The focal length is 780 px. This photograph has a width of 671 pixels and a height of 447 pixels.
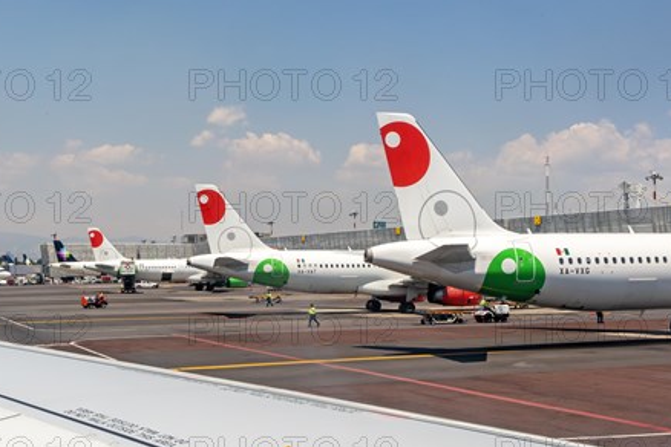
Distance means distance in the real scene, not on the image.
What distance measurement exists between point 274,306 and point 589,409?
4741 centimetres

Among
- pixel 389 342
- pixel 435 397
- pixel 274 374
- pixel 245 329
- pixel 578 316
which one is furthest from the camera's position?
pixel 578 316

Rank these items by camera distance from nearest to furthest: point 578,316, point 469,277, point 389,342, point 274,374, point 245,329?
point 274,374
point 469,277
point 389,342
point 245,329
point 578,316

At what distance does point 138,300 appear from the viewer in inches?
3053

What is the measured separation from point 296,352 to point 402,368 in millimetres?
5927

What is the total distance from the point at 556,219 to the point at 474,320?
37.6m

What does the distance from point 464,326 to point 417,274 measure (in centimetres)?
1344

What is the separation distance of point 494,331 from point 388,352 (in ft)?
34.9

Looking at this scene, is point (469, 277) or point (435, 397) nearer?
point (435, 397)

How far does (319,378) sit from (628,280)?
1454 centimetres

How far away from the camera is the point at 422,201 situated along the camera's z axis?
96.0 ft

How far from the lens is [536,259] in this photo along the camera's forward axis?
93.0ft

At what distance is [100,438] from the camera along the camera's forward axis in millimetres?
4827

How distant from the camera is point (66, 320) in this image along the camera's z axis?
48143 mm

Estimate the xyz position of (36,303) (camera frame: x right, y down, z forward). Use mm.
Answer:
(-27863, 7491, 72902)

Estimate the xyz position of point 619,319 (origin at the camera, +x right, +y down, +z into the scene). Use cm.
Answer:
(1696, 571, 4658)

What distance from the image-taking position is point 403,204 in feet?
96.1

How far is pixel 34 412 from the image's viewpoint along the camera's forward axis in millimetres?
5576

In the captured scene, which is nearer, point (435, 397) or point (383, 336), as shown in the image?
point (435, 397)

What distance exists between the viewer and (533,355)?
27224mm

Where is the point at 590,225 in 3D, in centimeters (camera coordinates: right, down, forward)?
(2353, 22, 7232)

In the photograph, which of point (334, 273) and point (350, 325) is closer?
point (350, 325)

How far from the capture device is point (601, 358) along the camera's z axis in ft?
86.3
